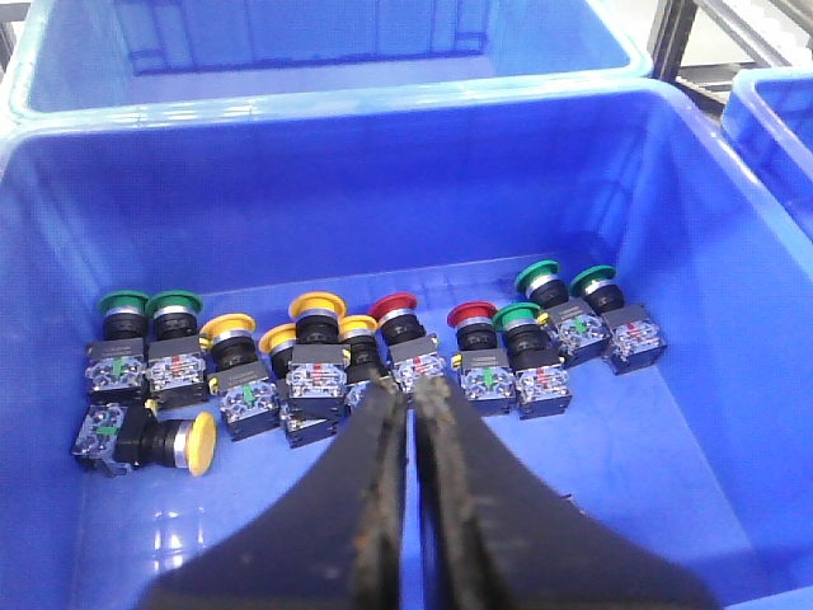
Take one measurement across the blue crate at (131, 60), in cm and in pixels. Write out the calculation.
Real span ≈ 42.9 cm
Edge pixels: (13, 62), (649, 62)
Span in the image = 649 - 13 = 636 px
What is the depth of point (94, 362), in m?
0.410
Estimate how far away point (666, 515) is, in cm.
39.6
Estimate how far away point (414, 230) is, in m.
0.478
